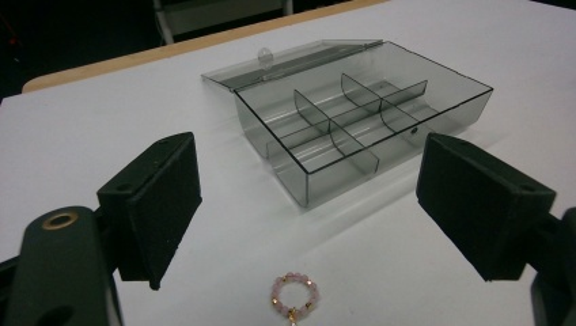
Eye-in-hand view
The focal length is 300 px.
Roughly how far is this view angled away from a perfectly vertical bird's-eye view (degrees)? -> 46
